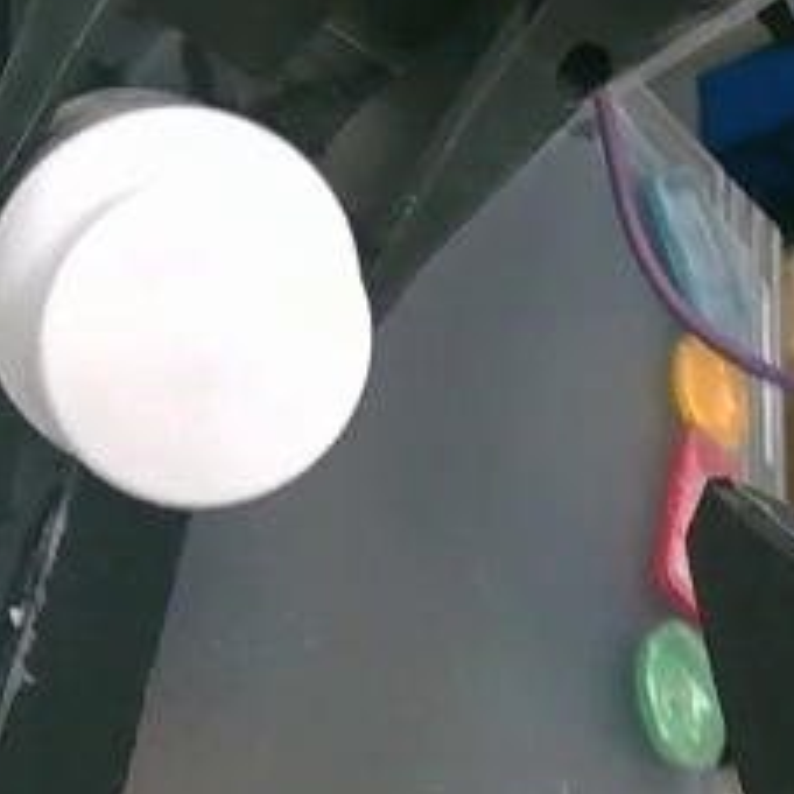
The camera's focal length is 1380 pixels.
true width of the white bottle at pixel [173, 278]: 51mm
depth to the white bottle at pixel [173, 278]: 155mm
